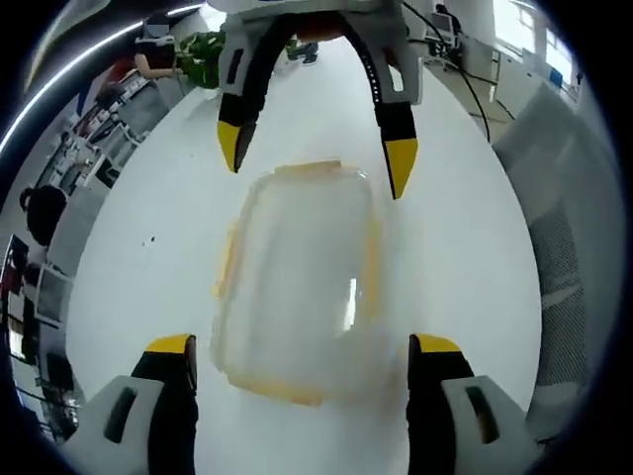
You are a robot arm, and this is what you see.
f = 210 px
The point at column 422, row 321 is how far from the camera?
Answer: The camera is 15.9 cm from the point at column 422, row 321.
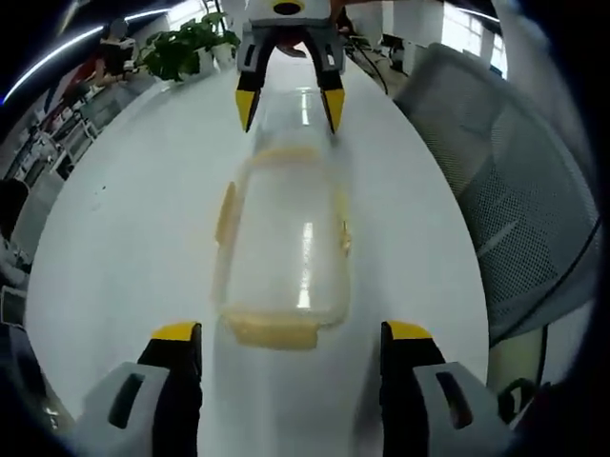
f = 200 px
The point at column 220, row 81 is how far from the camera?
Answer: The camera is 45.3 cm from the point at column 220, row 81.
